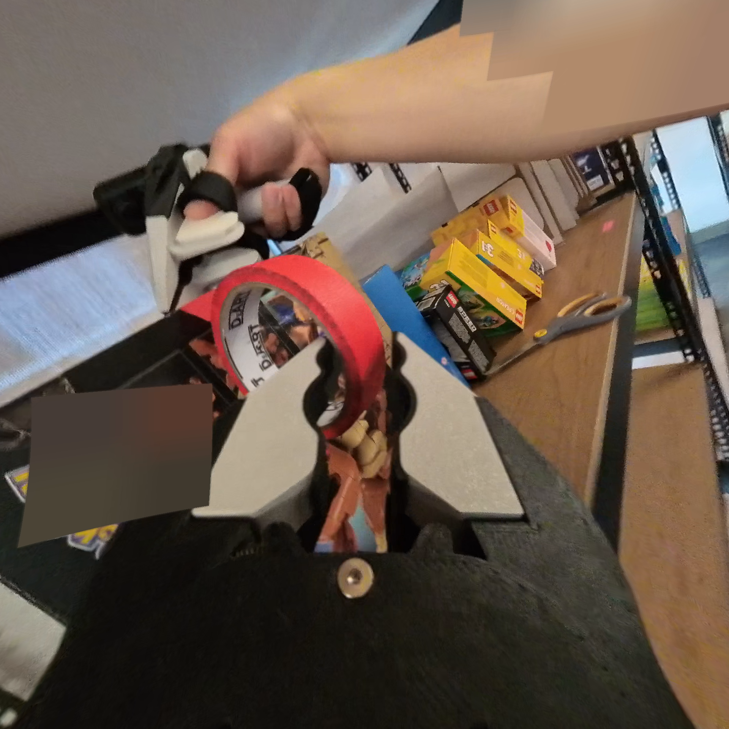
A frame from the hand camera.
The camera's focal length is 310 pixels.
how far is it the red masking tape roll at (315, 300) to the wooden shelf at (552, 374)
In centimetres, please.
=> Around 35.7 centimeters
what is distance of the black rack post at (670, 256) to the camera
In centimetres, please.
=> Around 81.8 centimeters
Tell me which of the wooden shelf at (552, 374) and the red masking tape roll at (315, 300) sits nearer to the lens.
=> The red masking tape roll
I need the actual distance from the spot at pixel (653, 469) to the black rack post at (670, 256), not the on-screen one. In centimetres, please.
=> Around 56.3 centimeters
Can you estimate how far the spot at pixel (403, 224) is from the spot at pixel (182, 716) in centimetres?
=> Around 67.1 centimeters
3 centimeters — is the spot at pixel (161, 553) closer than that to the camera? Reply YES or NO.
=> NO
How big is the depth gap between the spot at pixel (403, 224) and the spot at pixel (39, 583) in centimetres?
=> Around 48.9 centimeters
How much distance separates the camera from the spot at pixel (100, 318) in centimetres?
=> Around 55.5 centimeters
